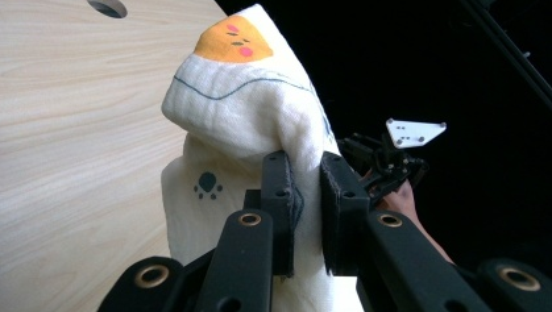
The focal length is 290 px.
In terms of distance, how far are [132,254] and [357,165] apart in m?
0.327

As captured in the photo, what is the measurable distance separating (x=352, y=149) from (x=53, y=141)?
369mm

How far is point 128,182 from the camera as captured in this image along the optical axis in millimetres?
277

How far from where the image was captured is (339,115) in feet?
4.195

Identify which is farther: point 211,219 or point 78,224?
point 78,224

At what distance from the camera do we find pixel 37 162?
0.238 metres

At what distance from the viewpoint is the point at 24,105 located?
10.01 inches

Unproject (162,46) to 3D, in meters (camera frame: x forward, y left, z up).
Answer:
(0.411, 0.163, 0.158)

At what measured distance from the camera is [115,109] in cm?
30.9

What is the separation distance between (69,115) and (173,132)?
0.103 metres

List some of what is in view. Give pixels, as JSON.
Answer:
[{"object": "cloth", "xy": [241, 111]}]

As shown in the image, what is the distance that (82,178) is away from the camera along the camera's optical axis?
253 mm

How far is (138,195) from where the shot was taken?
0.907ft

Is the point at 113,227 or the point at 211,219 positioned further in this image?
the point at 113,227

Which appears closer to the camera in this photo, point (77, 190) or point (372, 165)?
point (77, 190)

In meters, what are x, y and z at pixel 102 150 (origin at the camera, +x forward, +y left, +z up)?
(0.277, 0.169, 0.005)

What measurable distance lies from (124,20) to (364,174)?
407 millimetres

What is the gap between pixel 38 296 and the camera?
0.196 meters
